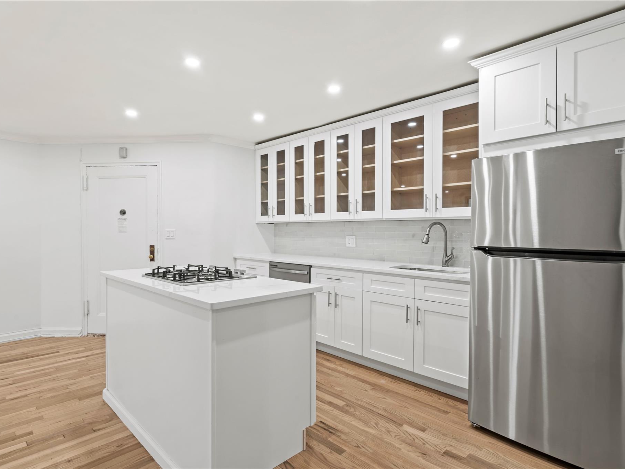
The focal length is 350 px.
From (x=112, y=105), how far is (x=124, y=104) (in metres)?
0.12

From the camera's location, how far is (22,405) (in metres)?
2.44

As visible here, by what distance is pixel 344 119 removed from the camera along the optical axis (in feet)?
12.1

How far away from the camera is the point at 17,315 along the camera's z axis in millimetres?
4036

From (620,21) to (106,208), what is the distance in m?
4.87

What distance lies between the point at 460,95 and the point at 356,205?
1.32 m

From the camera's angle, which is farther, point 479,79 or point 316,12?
point 479,79

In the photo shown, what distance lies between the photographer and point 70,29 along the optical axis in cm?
199

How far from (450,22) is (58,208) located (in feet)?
15.1

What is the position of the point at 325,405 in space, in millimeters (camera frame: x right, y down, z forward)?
(91, 1218, 2489)

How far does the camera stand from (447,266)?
10.3 feet

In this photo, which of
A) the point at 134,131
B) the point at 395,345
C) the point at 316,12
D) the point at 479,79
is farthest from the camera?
the point at 134,131

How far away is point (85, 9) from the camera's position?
1.82 metres

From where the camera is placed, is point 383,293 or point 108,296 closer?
point 108,296

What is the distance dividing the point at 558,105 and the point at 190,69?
7.95 ft

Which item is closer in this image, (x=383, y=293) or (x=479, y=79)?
(x=479, y=79)

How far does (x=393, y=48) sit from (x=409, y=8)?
16.0 inches

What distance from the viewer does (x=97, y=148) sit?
4.26 metres

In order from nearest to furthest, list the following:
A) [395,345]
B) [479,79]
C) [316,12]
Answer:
1. [316,12]
2. [479,79]
3. [395,345]

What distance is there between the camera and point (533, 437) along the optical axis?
1974mm

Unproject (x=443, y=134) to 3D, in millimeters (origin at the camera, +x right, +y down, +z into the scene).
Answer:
(1093, -837, 2965)

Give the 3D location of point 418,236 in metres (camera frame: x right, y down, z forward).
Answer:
(1.03, 0.02, 3.46)

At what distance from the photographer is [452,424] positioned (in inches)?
89.7
